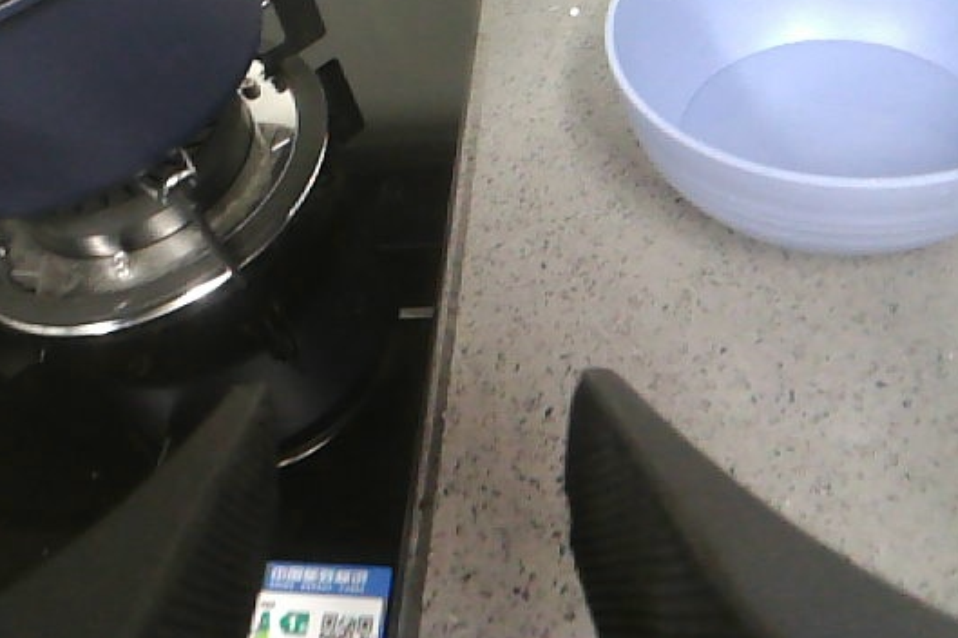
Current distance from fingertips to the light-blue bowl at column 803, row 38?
about 30 centimetres
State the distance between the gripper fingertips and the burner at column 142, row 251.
about 28 centimetres
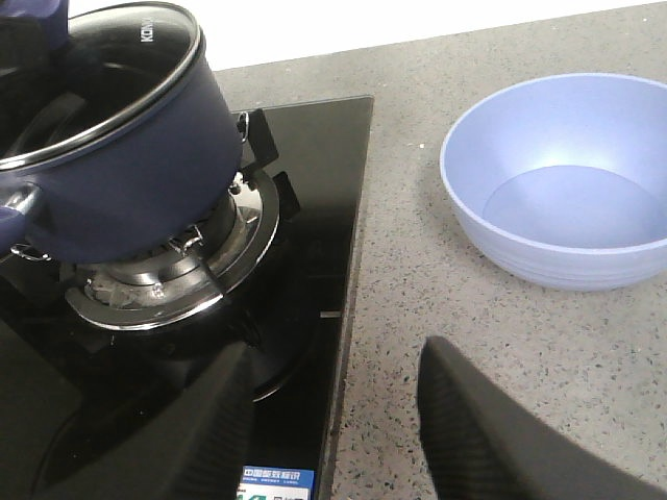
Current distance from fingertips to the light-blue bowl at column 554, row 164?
about 29 centimetres
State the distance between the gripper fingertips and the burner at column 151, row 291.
about 28 centimetres
